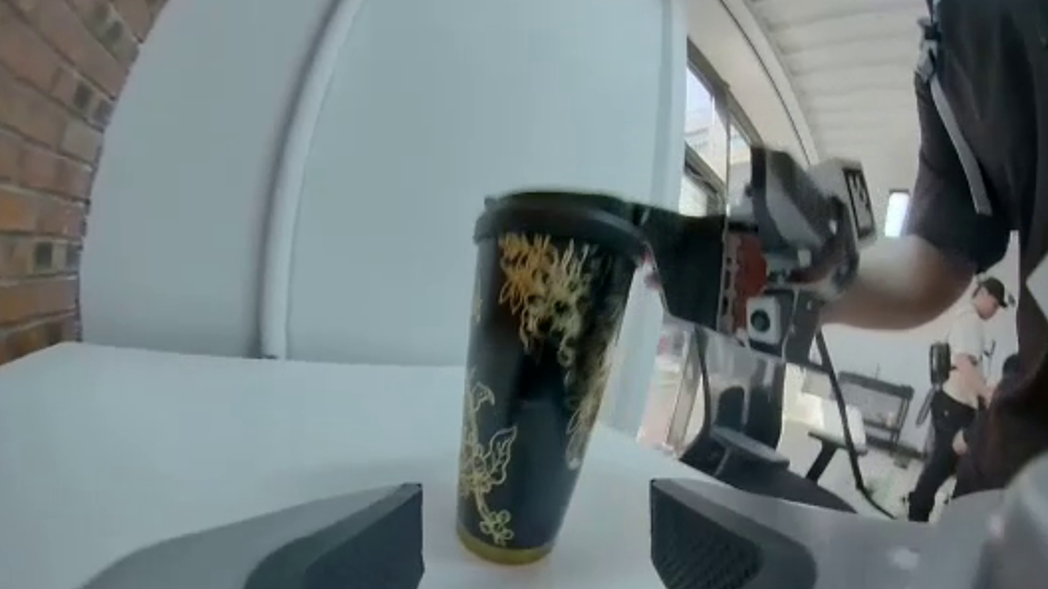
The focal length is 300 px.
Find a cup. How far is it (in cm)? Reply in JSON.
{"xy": [560, 256], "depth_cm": 11.4}
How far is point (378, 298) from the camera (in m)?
0.498
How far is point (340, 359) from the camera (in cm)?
47.9
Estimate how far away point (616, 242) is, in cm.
11.6
